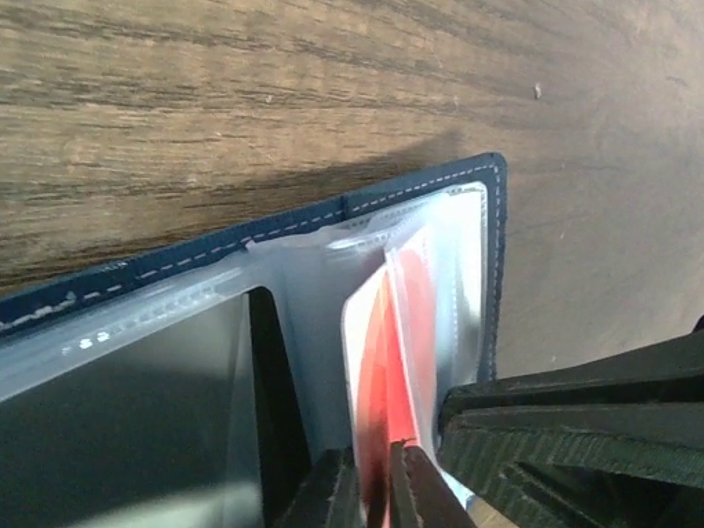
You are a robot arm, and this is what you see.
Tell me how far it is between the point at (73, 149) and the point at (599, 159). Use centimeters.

Roughly 22.9 centimeters in a straight line.

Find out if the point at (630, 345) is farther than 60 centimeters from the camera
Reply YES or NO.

NO.

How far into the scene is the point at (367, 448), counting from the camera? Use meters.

Estimated at 0.090 meters.

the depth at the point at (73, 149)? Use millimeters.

76 millimeters from the camera.

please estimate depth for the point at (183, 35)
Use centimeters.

Estimated at 8.8 centimeters.

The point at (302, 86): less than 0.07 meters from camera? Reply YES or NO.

NO.

